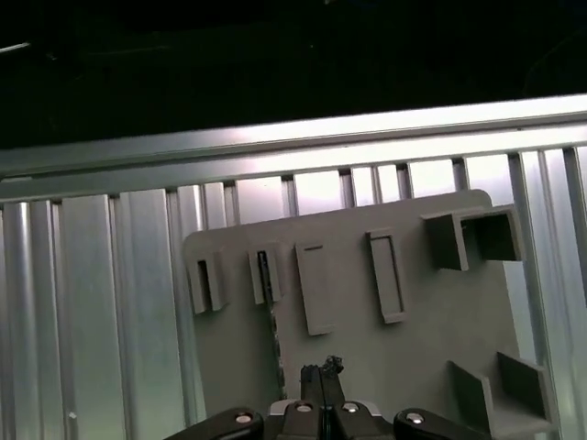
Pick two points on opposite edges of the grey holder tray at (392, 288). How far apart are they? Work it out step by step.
True span: about 20.6 cm
Edge pixels: (199, 357), (510, 311)
Span in pixels = sqrt((510 - 199)^2 + (357 - 311)^2) = 314 px
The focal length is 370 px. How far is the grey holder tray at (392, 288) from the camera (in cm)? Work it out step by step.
Depth = focal length * true span / span in pixels = 370 * 20.6 / 314 = 24.3 cm
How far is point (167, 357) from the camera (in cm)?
23.8
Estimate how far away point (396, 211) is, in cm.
24.1
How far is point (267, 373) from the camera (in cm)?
23.4
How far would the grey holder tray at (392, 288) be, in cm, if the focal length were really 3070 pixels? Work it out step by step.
Depth = focal length * true span / span in pixels = 3070 * 20.6 / 314 = 201.4 cm
